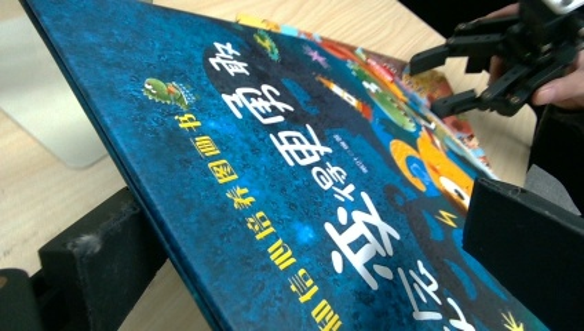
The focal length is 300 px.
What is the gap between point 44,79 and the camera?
21.3 centimetres

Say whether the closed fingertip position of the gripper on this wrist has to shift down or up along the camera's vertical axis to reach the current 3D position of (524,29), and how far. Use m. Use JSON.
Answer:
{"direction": "up", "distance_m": 0.134}

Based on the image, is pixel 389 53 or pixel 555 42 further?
pixel 389 53

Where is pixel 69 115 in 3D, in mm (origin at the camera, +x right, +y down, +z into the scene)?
(-154, -35, 206)

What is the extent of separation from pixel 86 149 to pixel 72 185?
0.087ft

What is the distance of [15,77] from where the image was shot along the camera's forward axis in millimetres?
206

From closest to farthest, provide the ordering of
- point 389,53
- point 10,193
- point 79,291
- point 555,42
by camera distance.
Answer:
1. point 79,291
2. point 10,193
3. point 555,42
4. point 389,53

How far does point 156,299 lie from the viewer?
0.558 ft

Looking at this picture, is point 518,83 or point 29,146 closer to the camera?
point 29,146

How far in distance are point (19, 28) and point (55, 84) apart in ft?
0.20

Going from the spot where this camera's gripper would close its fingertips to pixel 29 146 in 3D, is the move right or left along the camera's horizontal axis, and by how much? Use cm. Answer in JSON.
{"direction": "left", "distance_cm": 17.6}

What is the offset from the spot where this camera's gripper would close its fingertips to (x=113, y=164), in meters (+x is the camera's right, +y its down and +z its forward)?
(-0.130, -0.008, 0.087)

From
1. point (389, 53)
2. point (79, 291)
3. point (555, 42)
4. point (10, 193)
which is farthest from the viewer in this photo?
point (389, 53)

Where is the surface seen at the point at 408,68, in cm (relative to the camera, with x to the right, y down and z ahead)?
(13.3, -11.2, 34.2)

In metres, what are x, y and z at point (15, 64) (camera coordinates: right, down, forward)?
(-0.196, -0.072, 0.211)

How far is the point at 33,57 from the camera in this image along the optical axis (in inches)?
8.62

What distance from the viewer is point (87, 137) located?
0.20 meters

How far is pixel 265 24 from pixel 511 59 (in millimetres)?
245

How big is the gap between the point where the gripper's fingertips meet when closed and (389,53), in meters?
0.36

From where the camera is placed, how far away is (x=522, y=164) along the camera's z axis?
1.247 ft

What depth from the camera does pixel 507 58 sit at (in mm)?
294

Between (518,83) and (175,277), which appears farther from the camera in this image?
(518,83)

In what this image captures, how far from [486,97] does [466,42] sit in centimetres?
6.8

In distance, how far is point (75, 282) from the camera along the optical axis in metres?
0.05

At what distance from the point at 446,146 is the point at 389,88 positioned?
0.246 ft

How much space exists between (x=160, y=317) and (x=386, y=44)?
414mm

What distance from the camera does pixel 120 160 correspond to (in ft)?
0.22
